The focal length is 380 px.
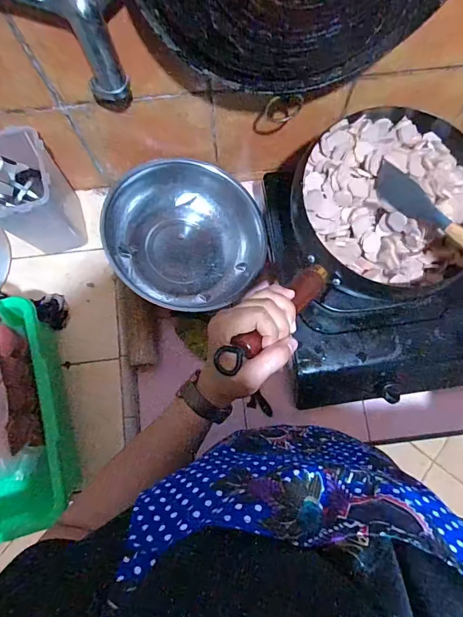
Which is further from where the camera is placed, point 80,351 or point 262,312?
point 80,351

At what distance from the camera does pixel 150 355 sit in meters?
0.673

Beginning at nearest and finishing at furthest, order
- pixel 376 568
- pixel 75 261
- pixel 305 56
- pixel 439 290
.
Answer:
pixel 376 568, pixel 305 56, pixel 439 290, pixel 75 261

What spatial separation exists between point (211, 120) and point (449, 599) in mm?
601

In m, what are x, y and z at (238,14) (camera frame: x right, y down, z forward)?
(0.007, -0.284, 0.366)

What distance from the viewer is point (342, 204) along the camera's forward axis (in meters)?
0.492

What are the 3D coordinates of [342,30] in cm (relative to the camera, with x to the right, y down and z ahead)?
(11.7, -29.4, 39.9)

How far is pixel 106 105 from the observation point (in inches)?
20.95

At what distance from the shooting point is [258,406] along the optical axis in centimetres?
65.3

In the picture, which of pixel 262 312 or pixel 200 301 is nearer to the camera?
pixel 262 312

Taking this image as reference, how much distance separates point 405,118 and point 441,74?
0.102 metres

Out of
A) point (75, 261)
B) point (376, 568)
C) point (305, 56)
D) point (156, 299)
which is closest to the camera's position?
point (376, 568)

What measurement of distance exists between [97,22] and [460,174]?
1.539 ft

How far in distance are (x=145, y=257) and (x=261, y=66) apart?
0.354 metres

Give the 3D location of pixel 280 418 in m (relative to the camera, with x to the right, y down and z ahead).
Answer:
(0.084, 0.190, 0.647)

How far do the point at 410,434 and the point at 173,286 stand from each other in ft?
1.562

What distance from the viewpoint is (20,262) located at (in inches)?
27.29

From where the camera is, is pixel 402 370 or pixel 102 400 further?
pixel 102 400

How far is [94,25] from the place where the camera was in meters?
0.389

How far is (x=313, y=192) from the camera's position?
18.83 inches

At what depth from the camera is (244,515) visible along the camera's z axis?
0.225 meters

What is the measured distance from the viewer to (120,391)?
644 mm

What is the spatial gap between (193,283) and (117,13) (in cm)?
38.8
